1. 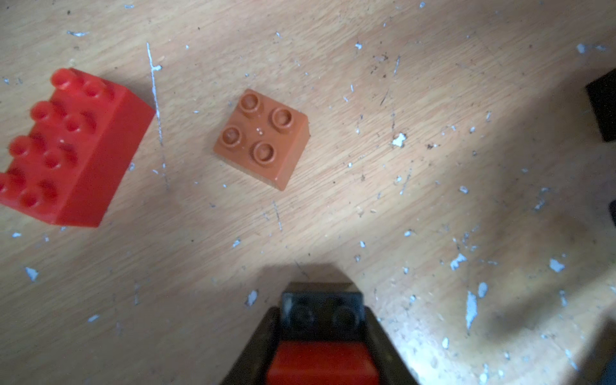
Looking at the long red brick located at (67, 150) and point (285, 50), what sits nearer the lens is the long red brick located at (67, 150).
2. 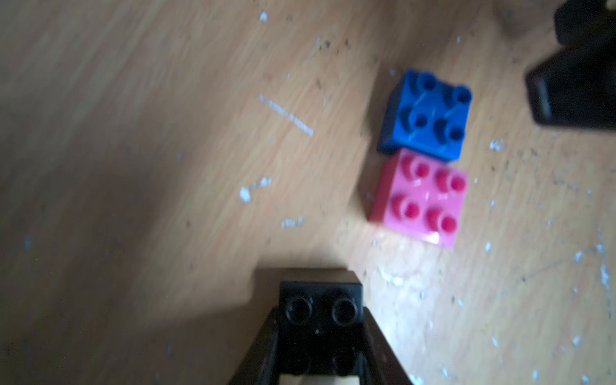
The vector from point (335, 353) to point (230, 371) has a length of 4.8cm.
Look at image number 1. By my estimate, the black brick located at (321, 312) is 8.1cm from the camera.
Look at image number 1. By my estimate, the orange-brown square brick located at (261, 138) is 9.2cm from the camera.
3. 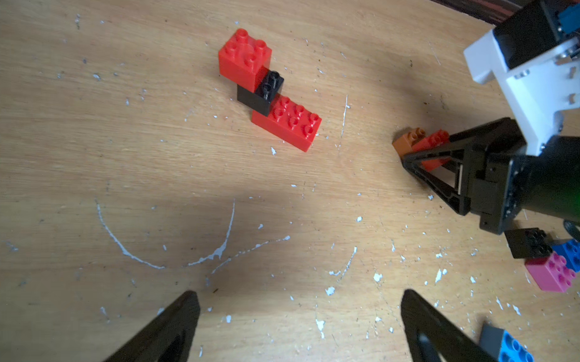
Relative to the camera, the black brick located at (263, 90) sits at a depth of 17.7cm.
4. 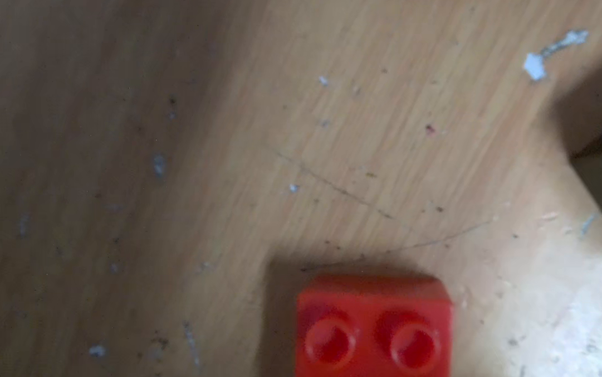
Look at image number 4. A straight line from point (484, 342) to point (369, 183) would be 4.6cm long.
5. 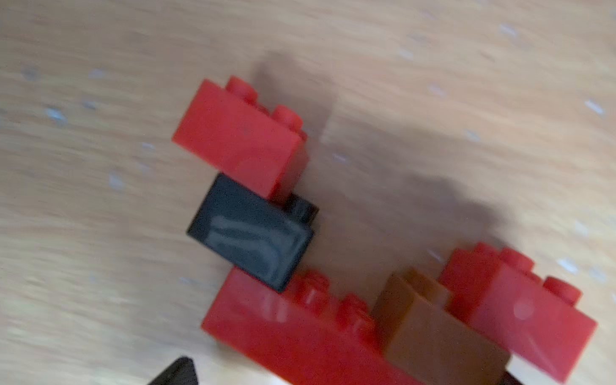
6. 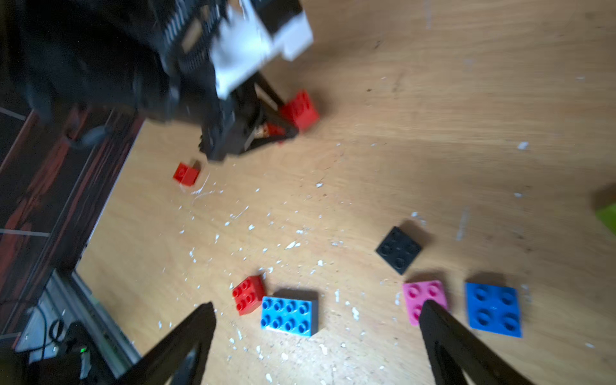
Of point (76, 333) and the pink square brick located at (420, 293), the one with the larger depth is point (76, 333).
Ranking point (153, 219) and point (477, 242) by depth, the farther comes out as point (153, 219).
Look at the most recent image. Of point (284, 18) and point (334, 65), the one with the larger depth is point (334, 65).
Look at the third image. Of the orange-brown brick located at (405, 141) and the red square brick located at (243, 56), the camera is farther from the orange-brown brick.
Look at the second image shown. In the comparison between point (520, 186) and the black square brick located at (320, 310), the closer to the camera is the black square brick located at (320, 310).
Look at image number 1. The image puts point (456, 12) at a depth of 12.4cm.
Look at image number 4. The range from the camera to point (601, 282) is 7.5cm.
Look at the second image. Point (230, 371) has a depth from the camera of 9.1cm.
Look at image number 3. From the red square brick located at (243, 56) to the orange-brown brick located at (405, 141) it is 18.8cm.
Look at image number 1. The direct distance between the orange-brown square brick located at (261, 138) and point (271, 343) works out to 7.3cm.
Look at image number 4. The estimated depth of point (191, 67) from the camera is 9.8cm.
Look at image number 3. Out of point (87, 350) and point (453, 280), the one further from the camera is point (453, 280).
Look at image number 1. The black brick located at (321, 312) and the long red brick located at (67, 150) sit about 12.3cm from each other.
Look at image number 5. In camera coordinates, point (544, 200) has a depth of 10.3cm.
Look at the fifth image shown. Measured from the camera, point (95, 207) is 11.5cm away.
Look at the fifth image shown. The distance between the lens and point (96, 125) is 11.6cm.
